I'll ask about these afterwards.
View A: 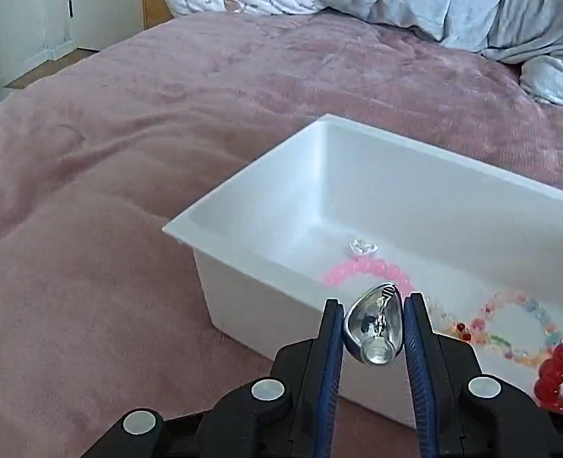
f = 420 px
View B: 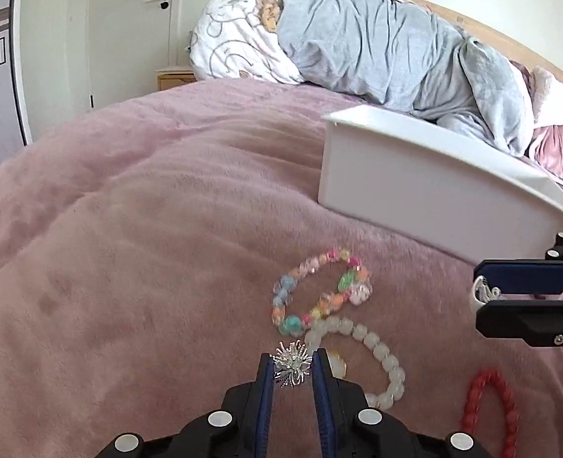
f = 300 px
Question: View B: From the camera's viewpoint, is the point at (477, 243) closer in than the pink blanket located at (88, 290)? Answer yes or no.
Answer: no

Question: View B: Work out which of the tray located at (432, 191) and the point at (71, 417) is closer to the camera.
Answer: point at (71, 417)

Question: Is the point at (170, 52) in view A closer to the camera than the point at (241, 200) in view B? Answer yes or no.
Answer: no

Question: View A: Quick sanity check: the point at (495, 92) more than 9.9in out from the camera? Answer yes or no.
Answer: yes

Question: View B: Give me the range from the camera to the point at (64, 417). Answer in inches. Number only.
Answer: 4.1

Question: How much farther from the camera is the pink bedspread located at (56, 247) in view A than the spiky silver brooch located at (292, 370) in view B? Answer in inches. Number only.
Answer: 8.0

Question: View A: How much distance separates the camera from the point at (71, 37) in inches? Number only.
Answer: 84.0

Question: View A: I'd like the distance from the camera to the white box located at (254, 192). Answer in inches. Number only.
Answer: 11.4

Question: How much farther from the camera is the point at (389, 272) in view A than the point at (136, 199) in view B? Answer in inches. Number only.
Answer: 2.9

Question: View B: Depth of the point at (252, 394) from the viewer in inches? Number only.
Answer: 3.4

